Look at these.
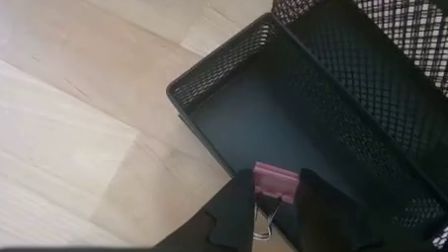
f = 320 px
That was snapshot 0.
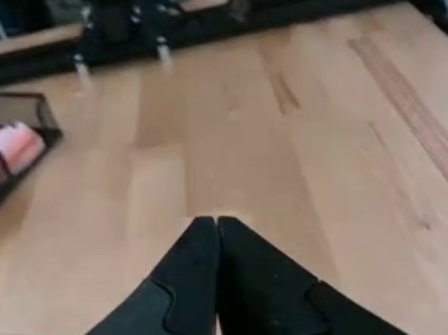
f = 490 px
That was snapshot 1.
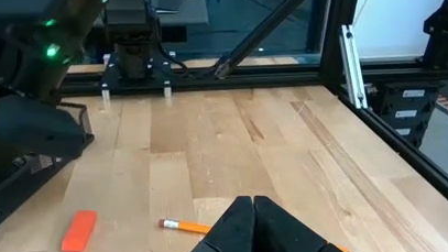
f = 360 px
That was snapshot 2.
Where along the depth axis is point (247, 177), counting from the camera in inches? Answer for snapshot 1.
approximately 16.0 inches
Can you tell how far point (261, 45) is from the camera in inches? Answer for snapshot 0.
approximately 6.4 inches
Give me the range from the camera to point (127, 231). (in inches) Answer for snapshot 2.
approximately 13.2 inches
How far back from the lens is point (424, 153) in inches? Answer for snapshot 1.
approximately 15.7 inches
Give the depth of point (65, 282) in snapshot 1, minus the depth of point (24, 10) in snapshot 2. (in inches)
5.1 inches
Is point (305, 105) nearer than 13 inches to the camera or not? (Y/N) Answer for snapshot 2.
N
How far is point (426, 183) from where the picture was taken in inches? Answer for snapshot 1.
approximately 14.7 inches
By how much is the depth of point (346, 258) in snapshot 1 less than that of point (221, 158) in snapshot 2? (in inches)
5.2 inches
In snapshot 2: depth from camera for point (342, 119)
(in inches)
approximately 22.6 inches
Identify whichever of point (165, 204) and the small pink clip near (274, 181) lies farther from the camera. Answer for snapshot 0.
point (165, 204)
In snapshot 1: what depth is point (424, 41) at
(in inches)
approximately 21.0 inches
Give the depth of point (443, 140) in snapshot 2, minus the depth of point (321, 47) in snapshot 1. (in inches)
66.6 inches
